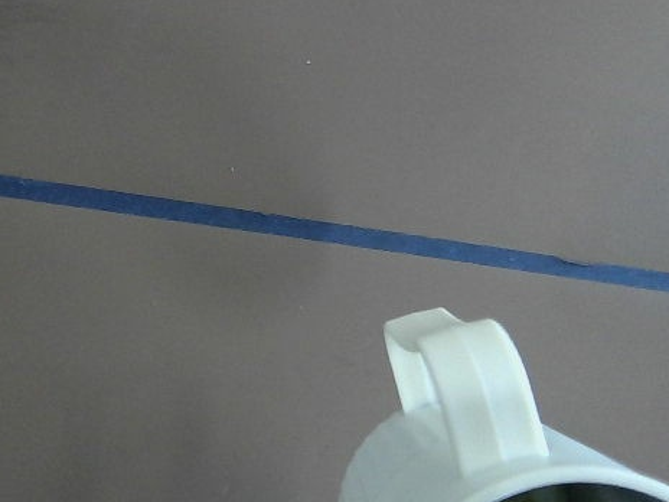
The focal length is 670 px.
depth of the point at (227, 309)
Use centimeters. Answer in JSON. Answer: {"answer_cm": 32.4}
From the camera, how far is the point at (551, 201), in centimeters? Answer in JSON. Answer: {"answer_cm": 34.4}
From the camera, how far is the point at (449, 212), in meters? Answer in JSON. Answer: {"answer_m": 0.336}
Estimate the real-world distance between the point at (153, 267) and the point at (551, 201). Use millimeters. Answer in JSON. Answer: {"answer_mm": 201}
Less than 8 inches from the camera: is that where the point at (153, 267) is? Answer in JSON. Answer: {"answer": false}
